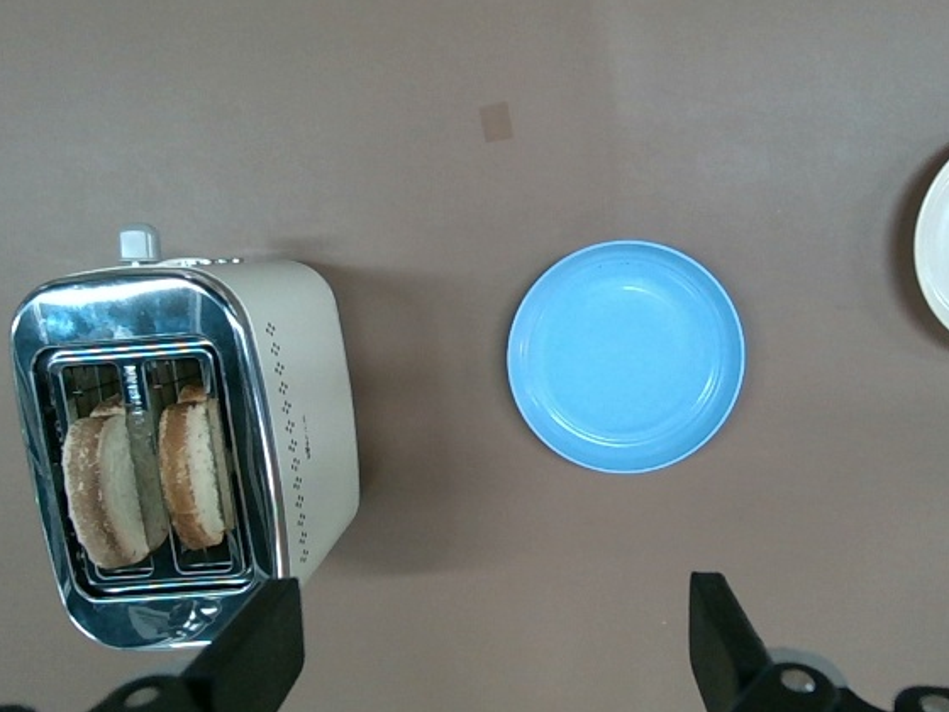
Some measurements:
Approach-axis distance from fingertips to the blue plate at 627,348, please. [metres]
0.406 m

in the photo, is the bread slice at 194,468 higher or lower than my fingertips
Higher

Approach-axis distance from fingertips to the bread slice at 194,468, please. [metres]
0.216 m

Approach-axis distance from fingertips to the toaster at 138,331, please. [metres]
0.233 m

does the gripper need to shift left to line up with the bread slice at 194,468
Yes

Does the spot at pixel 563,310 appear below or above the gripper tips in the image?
Above

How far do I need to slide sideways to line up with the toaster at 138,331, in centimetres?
23.3 cm left

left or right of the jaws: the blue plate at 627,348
Right

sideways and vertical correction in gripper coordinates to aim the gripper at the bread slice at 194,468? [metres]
0.193 m left, then 0.033 m down

